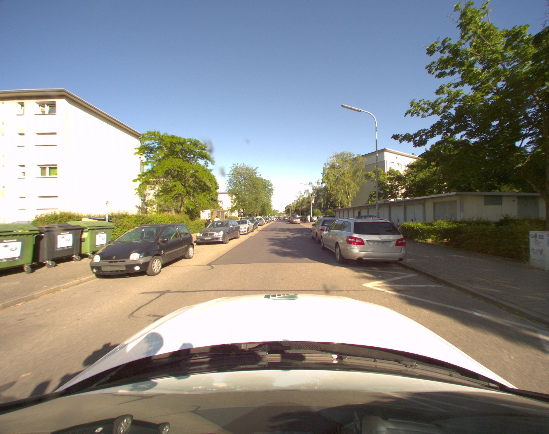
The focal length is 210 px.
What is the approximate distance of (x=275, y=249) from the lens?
9.52m

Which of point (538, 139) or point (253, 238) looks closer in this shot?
point (538, 139)

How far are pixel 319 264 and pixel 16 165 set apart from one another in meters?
26.6

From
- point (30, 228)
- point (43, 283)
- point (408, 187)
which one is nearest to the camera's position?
point (43, 283)

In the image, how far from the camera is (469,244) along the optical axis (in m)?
7.57

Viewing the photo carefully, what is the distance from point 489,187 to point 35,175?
149ft

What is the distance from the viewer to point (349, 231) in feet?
20.3

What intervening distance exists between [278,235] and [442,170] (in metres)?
11.0

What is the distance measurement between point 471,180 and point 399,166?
32519 mm

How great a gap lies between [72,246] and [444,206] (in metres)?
20.9

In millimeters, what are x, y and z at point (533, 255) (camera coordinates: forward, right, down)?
(5287, 6568, 1016)

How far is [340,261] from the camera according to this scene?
6.75 m

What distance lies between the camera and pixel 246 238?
50.1ft

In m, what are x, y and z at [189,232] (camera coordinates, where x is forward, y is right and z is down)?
(8.29, -3.59, 0.65)

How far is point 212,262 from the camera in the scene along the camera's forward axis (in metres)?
7.18

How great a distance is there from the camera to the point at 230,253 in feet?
29.2

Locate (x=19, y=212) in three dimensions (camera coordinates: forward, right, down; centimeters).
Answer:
(1749, -2204, -26)

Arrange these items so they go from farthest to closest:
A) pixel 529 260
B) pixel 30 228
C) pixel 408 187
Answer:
pixel 408 187 → pixel 30 228 → pixel 529 260

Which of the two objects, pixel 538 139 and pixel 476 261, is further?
pixel 538 139

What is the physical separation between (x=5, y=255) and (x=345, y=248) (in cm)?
924

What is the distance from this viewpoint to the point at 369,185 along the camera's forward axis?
5120 centimetres

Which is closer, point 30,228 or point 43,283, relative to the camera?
point 43,283

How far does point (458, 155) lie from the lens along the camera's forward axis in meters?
9.60
